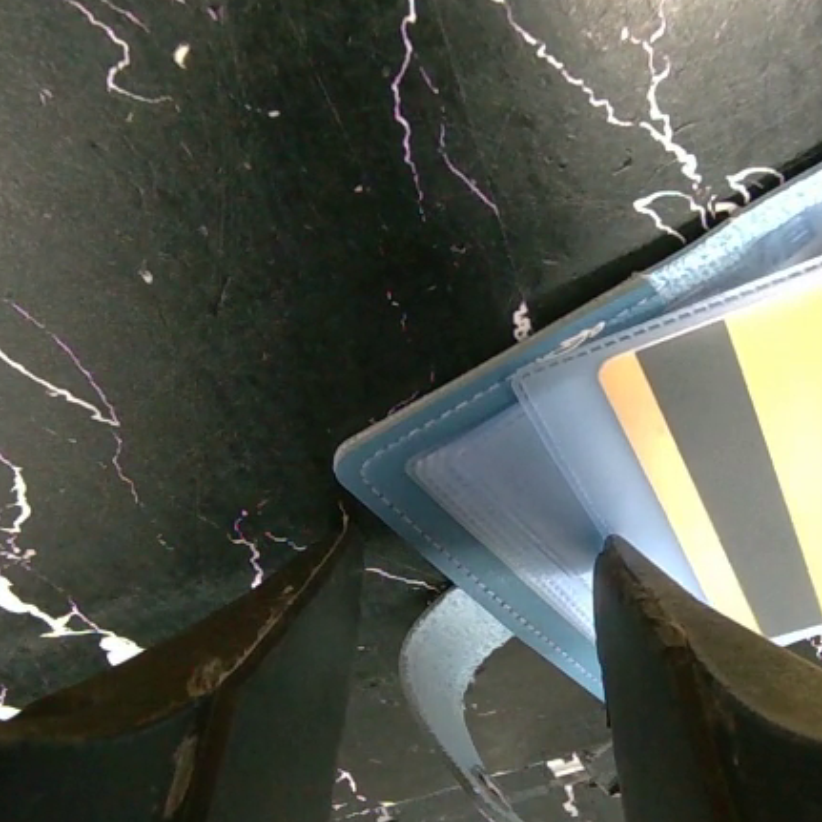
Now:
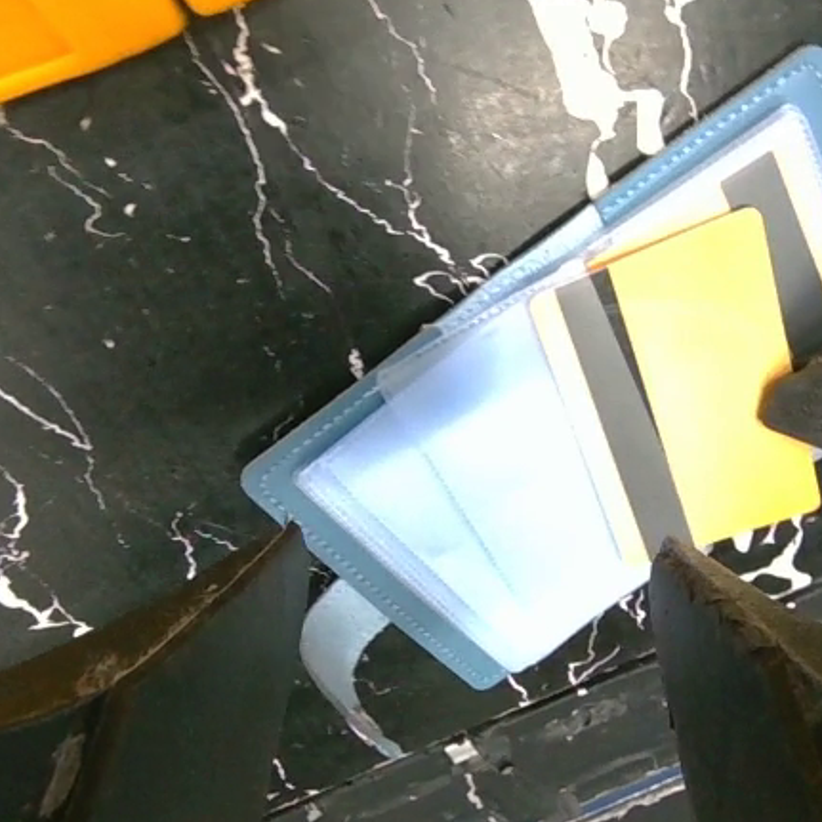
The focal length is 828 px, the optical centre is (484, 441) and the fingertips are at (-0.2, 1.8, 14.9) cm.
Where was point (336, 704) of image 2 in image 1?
[432, 725]
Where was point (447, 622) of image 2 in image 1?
[583, 638]
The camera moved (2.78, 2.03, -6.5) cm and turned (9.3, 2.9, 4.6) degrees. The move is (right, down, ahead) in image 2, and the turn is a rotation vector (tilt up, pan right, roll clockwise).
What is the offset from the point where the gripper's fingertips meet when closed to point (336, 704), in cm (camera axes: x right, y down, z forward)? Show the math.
Same point in image 1: (432, 725)
Lens distortion: small
With the camera's turn undone = (432, 725) rotated by (-9.3, -2.9, -4.6) degrees = (415, 892)
Parallax in y = 892 - 704 = 188 px
Pixels from centre = 892 - 441 = 451 px
Depth = (focal length × move down - pixels from centre × move ahead) / parallax = (828 × 2.03 - 451 × (-6.5)) / 188 = (1680.84 - (-2931.5)) / 188 = 4612.34 / 188 = 24.5 cm
Right of the camera = (x - centre x) × depth / focal length = (336 - 484) × 24.5 / 828 = -4.4 cm
Down from the camera = (y - centre y) × depth / focal length = (704 - 441) × 24.5 / 828 = 7.8 cm
From the fingertips = (right, down, depth) - fingertips = (-4.4, 7.8, 24.5) - (-0.2, 1.8, 14.9) = (-4.2, 6.0, 9.6) cm
Is that point where the fingertips would close? no
